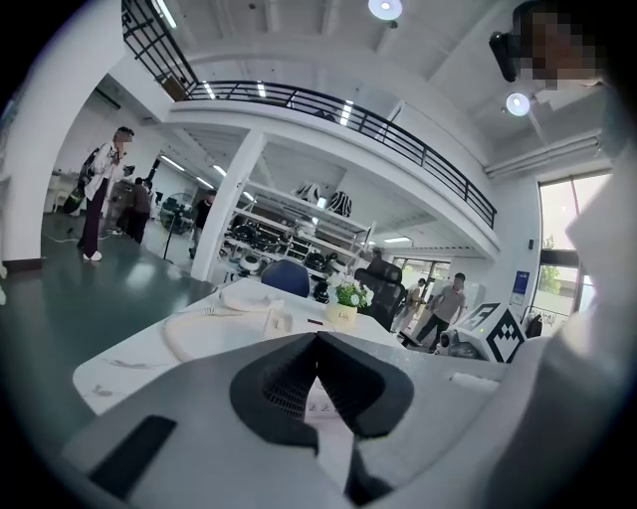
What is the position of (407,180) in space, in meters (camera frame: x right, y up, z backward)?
(1.372, 1.152, -1.938)

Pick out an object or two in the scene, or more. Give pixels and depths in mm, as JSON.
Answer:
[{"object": "phone", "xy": [276, 320], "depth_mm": 295}]

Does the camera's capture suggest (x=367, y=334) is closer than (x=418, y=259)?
Yes

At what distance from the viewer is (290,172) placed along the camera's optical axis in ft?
11.125

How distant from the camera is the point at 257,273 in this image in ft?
6.989

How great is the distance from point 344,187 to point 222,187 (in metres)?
2.341

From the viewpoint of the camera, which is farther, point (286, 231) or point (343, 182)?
point (343, 182)

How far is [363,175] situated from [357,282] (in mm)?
2083

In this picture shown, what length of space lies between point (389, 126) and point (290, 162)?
212.7 cm

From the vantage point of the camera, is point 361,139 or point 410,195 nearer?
point 361,139

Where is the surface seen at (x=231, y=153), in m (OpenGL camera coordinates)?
(-2.153, 2.595, -3.056)

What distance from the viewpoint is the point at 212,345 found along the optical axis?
0.221 metres

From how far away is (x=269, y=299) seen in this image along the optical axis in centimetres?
44.9

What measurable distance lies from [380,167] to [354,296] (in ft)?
7.017

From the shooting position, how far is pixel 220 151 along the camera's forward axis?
10.066ft

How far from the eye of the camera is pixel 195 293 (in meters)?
1.564

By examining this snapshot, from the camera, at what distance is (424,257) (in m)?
3.955

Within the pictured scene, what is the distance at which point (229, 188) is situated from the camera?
69.94 inches
